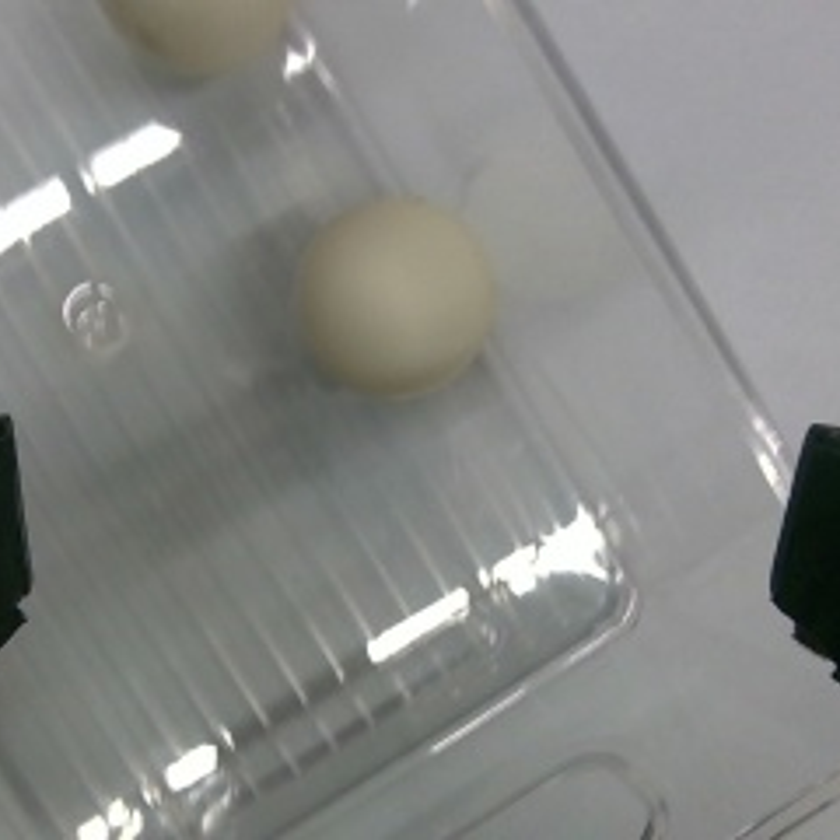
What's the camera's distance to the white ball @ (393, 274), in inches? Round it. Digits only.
6
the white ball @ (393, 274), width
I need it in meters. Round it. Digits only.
0.04
